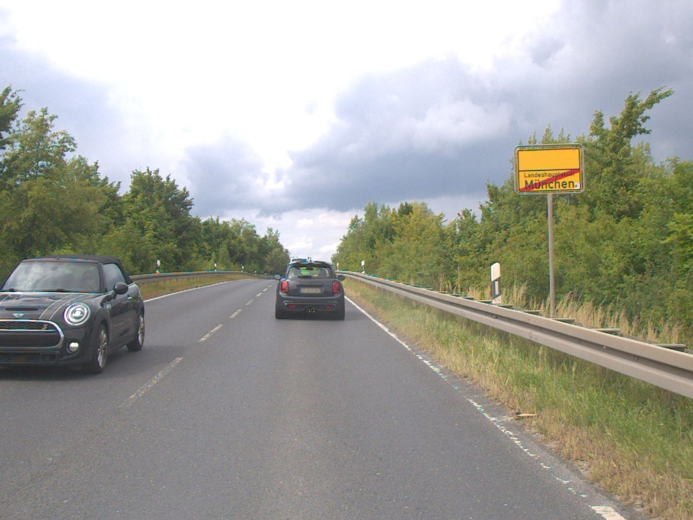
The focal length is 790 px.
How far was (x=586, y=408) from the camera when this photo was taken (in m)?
6.97

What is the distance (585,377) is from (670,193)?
8.55 m

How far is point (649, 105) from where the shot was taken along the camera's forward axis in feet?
66.4

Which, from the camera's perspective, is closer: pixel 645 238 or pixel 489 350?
pixel 489 350

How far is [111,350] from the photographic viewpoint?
10.3 m

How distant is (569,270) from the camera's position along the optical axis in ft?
53.8

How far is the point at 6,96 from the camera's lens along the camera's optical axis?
23.7m

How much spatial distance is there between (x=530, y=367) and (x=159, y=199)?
2136 inches

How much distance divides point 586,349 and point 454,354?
378 centimetres

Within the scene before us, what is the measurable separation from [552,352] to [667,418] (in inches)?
122

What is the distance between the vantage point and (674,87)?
1994cm

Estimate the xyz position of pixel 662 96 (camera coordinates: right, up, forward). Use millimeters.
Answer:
(7905, 3914, 19964)

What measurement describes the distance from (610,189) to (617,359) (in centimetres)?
1356

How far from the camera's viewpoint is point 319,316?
20.5 meters

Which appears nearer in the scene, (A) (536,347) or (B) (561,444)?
(B) (561,444)

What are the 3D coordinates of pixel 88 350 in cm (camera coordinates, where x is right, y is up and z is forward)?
(-335, -112, 1015)

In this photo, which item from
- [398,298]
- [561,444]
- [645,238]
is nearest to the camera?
[561,444]

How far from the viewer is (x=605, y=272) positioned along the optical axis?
15277mm

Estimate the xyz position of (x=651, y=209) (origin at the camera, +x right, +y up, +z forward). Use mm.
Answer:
(5950, 950, 15570)

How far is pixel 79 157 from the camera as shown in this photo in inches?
1648

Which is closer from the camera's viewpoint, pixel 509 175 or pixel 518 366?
pixel 518 366

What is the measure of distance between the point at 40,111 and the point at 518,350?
89.7ft

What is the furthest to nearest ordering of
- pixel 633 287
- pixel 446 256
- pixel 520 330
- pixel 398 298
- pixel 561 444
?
pixel 446 256, pixel 398 298, pixel 633 287, pixel 520 330, pixel 561 444
